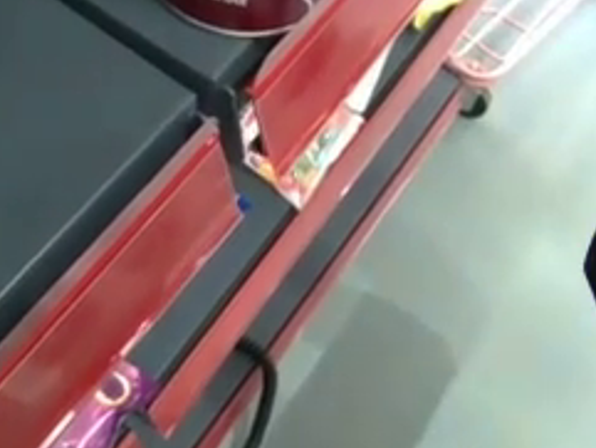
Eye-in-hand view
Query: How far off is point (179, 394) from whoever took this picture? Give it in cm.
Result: 65.2 cm
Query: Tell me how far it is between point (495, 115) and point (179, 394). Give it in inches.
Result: 41.1 in
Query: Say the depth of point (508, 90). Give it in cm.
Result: 156.6 cm
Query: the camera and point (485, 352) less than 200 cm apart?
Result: Yes
